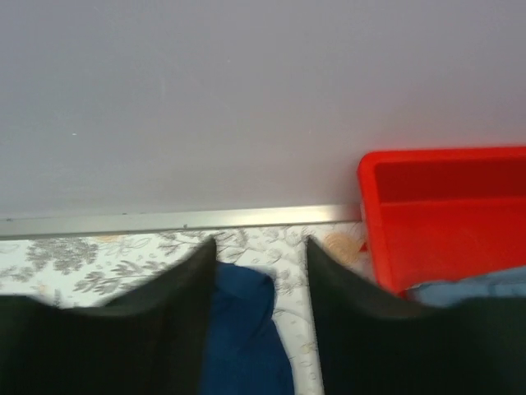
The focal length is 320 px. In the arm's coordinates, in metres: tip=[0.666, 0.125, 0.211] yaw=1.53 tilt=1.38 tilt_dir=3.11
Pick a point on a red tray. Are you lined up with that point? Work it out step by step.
Red tray: pixel (445, 210)
Going straight down, the gripper lands at: (276, 313)
Offset right in the image ≈ 0.182 m
Offset up in the image ≈ 0.102 m
Image right, in the arm's axes = (cos(yaw), sin(yaw)) = (cos(1.53), sin(1.53)) = (0.041, 0.999)
Image up, in the arm's axes = (-sin(yaw), cos(yaw)) = (-0.999, 0.041)
Move = offset right × image right + offset up × image up = 0.182 × (0.041, 0.999) + 0.102 × (-0.999, 0.041) = (-0.094, 0.186) m
New position = tip + move = (0.666, 0.125) + (-0.094, 0.186) = (0.572, 0.311) m
Distance to move = √((-0.094)² + 0.186²) = 0.208 m
Lined up (within 0.02 m)? 0.208 ≥ 0.02, so no
